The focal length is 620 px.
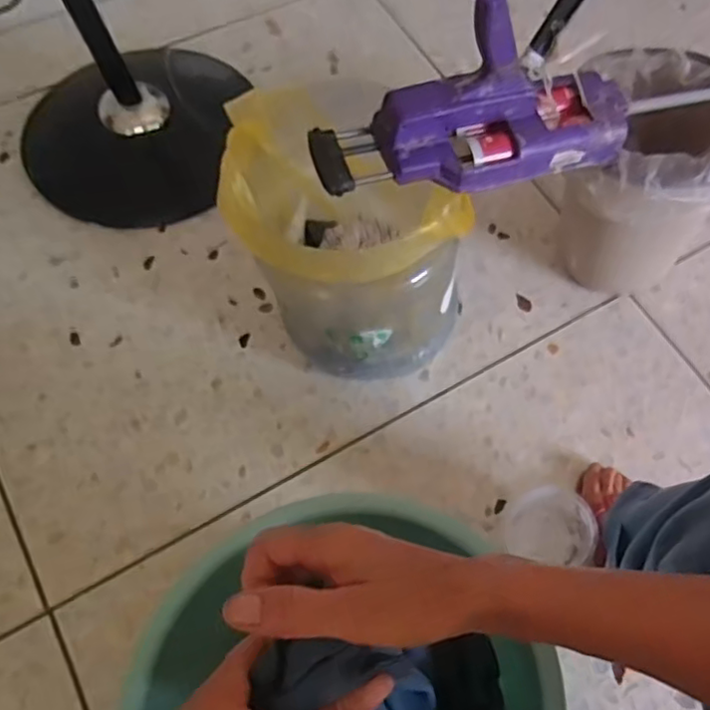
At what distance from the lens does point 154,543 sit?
2.729ft

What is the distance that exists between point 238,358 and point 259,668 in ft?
2.18

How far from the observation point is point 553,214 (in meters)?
1.01

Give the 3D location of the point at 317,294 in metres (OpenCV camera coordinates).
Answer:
(-0.036, -0.063, 0.756)

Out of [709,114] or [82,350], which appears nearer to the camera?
[709,114]

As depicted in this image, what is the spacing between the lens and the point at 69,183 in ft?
3.77

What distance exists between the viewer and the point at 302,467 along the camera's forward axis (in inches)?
33.98

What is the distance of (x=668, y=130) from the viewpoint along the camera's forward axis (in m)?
0.82

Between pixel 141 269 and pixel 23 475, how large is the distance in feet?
1.14

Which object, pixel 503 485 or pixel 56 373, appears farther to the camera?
pixel 56 373

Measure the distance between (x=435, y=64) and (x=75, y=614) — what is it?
3.526 ft

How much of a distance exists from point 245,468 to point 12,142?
734 mm

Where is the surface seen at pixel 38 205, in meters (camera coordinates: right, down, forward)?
(-0.482, -0.220, 1.150)

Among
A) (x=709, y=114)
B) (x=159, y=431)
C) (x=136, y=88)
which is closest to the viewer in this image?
(x=709, y=114)

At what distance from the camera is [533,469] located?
2.636 feet

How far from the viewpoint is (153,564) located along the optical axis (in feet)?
2.69

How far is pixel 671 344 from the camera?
2.862 ft

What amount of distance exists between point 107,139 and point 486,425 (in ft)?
2.55

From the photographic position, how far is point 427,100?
64.1 cm

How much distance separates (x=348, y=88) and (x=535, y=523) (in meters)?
0.88

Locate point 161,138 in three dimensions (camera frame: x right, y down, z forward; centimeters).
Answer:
(-29.5, -33.5, 115.1)

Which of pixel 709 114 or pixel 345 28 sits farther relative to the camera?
pixel 345 28

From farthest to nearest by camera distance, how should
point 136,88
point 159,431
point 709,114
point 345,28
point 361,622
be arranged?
1. point 345,28
2. point 136,88
3. point 159,431
4. point 709,114
5. point 361,622
